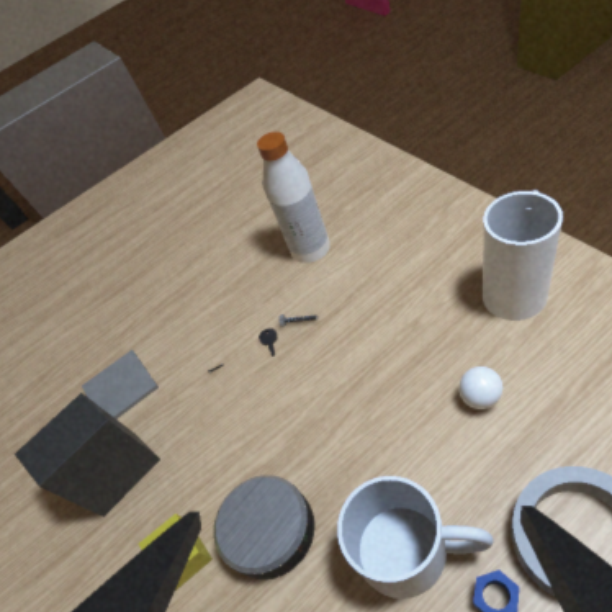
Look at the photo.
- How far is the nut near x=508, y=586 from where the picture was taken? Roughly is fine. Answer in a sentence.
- The nut near x=508, y=586 lies at roughly 0.36 metres from the camera.
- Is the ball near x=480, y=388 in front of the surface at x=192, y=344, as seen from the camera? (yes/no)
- yes
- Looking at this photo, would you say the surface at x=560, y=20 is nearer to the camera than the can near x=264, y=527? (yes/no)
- no
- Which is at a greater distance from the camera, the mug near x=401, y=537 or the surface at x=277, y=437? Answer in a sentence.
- In terms of distance to the camera, between the mug near x=401, y=537 and the surface at x=277, y=437 the larger belongs to the surface at x=277, y=437.
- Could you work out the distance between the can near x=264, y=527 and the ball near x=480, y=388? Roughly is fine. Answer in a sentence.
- A straight line from the can near x=264, y=527 to the ball near x=480, y=388 would be 0.22 metres long.
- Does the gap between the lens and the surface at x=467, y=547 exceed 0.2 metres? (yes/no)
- yes
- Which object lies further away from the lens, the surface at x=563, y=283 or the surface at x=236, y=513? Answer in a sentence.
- Comparing the surface at x=236, y=513 and the surface at x=563, y=283, the more distant object is the surface at x=563, y=283.
